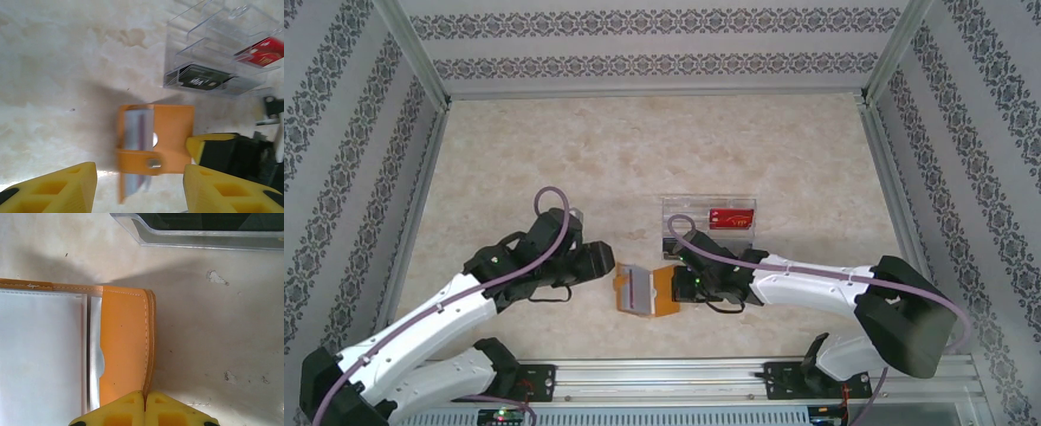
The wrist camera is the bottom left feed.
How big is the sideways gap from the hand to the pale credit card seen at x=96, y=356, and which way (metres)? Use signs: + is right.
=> -0.034
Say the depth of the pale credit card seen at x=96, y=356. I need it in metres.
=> 0.129
